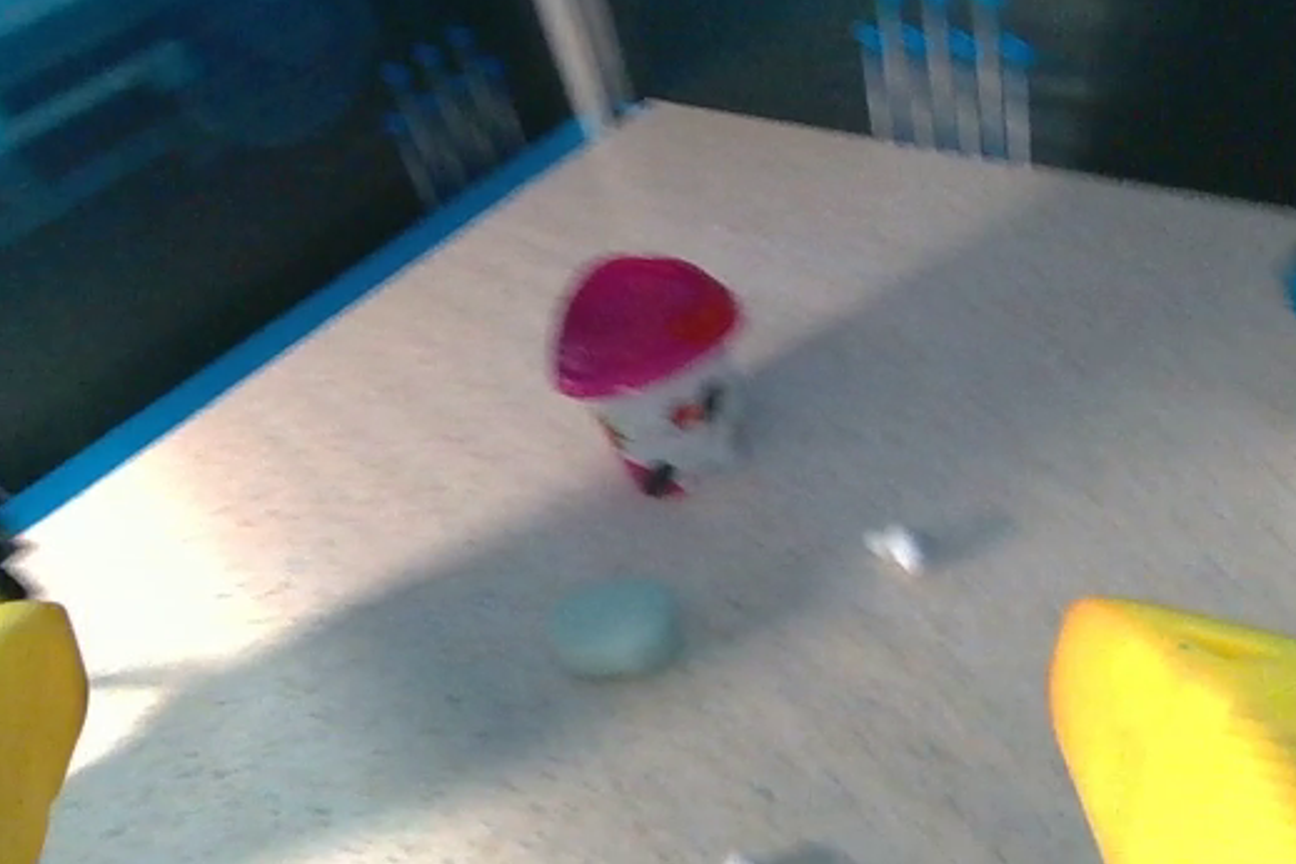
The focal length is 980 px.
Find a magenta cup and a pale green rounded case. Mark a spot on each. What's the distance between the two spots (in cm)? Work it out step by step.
Magenta cup: pixel (650, 368), depth ≈ 46.4 cm
Pale green rounded case: pixel (615, 630), depth ≈ 44.1 cm
Difference across the image ≈ 11.8 cm
Depth difference = 46.4 - 44.1 = 2.3 cm
Total distance = √(difference across the image² + depth difference²) = √(11.8² + 2.3²) = 12.0 cm
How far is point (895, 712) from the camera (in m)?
0.39
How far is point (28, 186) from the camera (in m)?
0.71
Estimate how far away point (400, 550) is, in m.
0.56
